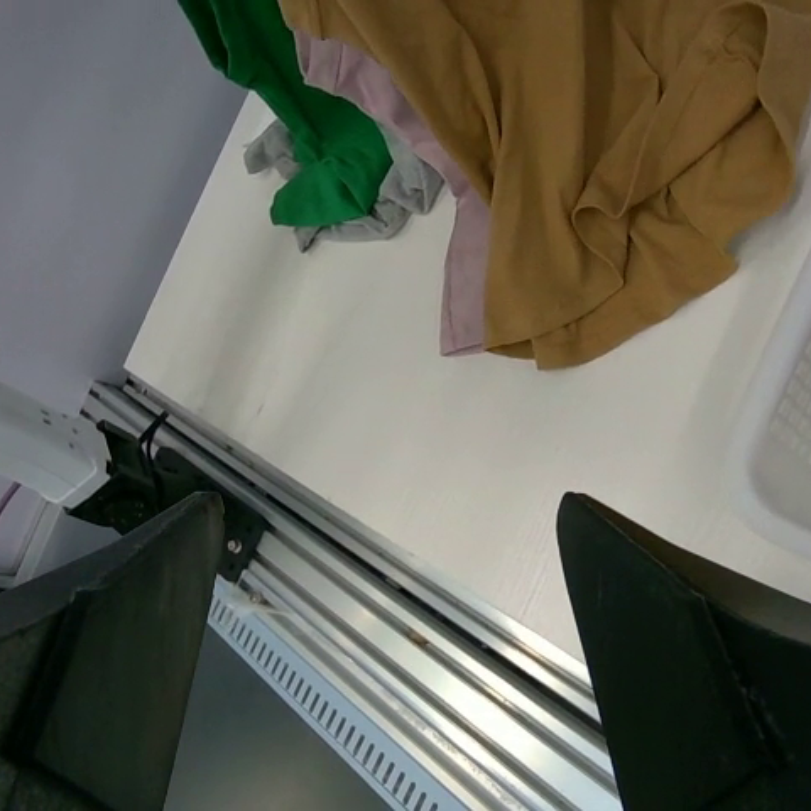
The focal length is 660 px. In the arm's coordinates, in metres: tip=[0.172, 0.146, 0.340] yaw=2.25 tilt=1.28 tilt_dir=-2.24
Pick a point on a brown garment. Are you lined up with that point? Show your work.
Brown garment: pixel (624, 130)
Spot straight below the gripper: (705, 589)
Error right in the picture ≈ 0.000 m
Error up in the picture ≈ 0.319 m
Picture right, in the arm's axes = (cos(yaw), sin(yaw)) = (cos(2.25), sin(2.25)) = (-0.628, 0.778)
Picture up, in the arm's axes = (-sin(yaw), cos(yaw)) = (-0.778, -0.628)
Move = error right × picture right + error up × picture up = 0.000 × (-0.628, 0.778) + 0.319 × (-0.778, -0.628) = (-0.248, -0.200) m
Target = tip + move = (0.172, 0.146) + (-0.248, -0.200) = (-0.076, -0.054) m
Distance to move = √((-0.248)² + (-0.200)²) = 0.319 m
Lined up (within 0.02 m)? 0.319 ≥ 0.02, so no
